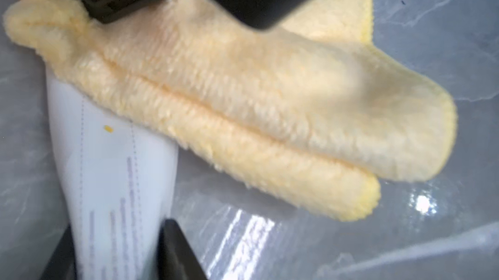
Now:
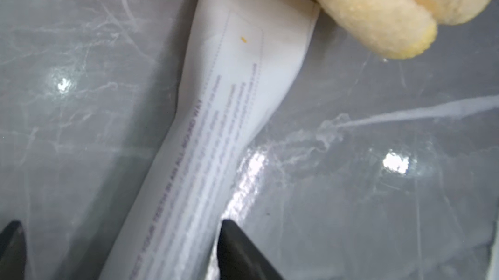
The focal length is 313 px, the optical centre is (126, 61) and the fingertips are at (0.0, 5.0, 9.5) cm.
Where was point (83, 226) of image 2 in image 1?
out of view
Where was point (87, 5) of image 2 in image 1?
[33, 129]
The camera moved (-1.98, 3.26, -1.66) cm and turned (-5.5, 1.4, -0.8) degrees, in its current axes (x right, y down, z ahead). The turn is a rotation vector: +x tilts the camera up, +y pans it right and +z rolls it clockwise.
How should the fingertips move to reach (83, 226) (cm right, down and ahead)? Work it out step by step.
In image 1: out of view, so can't triangulate
Depth by eye ≈ 10.2 cm
Right of the camera ≈ -1.4 cm
Down from the camera ≈ 5.1 cm
Offset = (right, down, depth) - fingertips = (-1.4, 5.1, 10.2) - (0.0, 5.0, 9.5) = (-1.4, 0.1, 0.7) cm
Between the fingers? maybe
